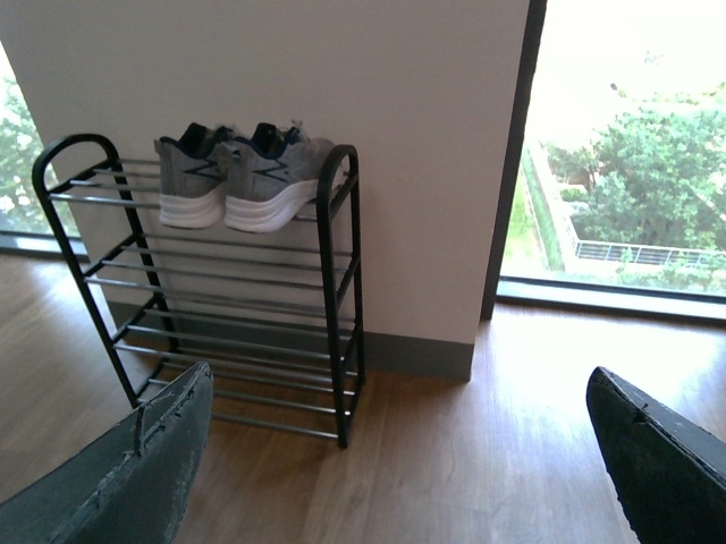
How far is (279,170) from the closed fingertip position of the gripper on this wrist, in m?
0.478

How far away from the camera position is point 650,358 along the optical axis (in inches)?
40.75

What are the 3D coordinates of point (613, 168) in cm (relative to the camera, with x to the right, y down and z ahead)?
(60.1, -26.3, 107.9)

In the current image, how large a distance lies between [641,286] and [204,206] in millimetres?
1186

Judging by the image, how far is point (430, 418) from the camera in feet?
2.907

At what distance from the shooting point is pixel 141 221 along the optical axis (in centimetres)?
83.6

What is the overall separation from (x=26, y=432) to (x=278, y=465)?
55.2 centimetres

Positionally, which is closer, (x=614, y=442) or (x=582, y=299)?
(x=614, y=442)

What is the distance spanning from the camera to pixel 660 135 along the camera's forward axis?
3.323 ft

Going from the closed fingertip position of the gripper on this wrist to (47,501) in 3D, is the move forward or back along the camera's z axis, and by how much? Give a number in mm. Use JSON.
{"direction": "back", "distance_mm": 40}

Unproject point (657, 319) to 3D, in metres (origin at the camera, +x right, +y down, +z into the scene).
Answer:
(0.761, 0.108, 1.160)

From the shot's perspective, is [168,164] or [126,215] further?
[126,215]

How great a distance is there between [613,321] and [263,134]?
1.009 m

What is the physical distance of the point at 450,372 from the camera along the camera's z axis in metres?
0.942

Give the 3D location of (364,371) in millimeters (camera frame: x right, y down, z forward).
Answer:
(3, 198, 953)

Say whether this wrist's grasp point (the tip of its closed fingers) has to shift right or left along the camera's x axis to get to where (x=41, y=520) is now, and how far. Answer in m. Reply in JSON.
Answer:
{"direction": "left", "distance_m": 0.049}

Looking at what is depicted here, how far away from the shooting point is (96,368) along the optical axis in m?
1.085

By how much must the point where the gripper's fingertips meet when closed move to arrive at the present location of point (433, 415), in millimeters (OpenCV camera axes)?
(132, 251, 793)

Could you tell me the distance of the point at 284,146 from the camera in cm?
54.2

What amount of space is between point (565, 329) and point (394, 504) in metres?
0.637

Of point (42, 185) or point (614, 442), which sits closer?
point (614, 442)

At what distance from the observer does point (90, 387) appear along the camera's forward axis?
1.033m

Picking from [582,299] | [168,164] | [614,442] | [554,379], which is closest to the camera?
[614,442]

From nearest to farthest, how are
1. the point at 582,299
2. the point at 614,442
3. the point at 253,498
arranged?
the point at 614,442
the point at 253,498
the point at 582,299

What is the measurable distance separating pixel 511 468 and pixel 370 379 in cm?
32.8

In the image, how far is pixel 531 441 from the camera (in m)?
0.844

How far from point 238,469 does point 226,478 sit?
1.02 inches
